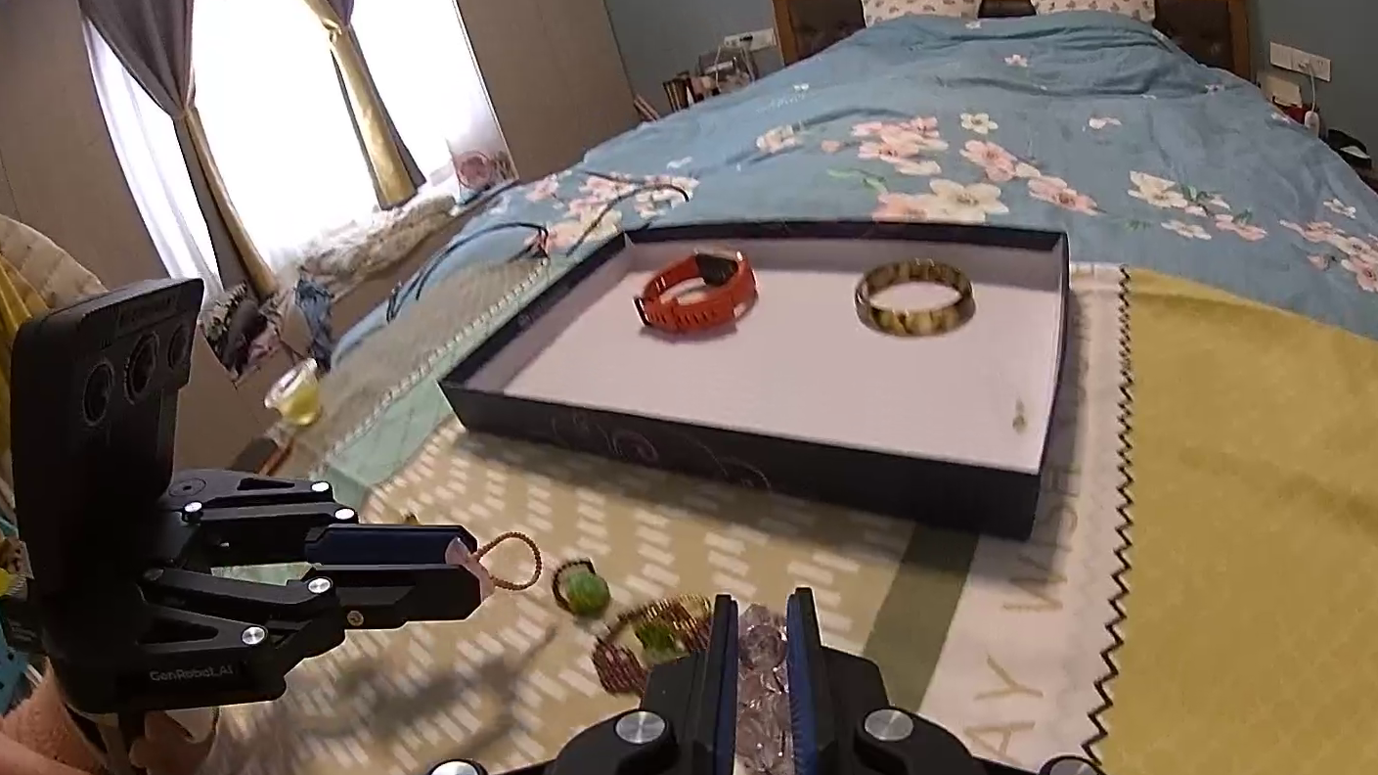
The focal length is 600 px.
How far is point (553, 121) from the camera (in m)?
2.28
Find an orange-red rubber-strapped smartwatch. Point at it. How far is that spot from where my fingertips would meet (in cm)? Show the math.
Where the fingertips would meet: pixel (762, 631), depth ≈ 12.9 cm
Orange-red rubber-strapped smartwatch: pixel (730, 293), depth ≈ 31.9 cm
Ahead = object depth − fingertip depth = 31.9 − 12.9 = 19.0 cm
Right of the fingertips ≈ -1.6 cm
Down from the fingertips ≈ -13.0 cm
Distance = √(ahead² + right² + down²) = √(19.0² + (-1.6)² + (-13.0)²) = 23.1 cm
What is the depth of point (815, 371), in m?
0.28
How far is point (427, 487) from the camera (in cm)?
28.3
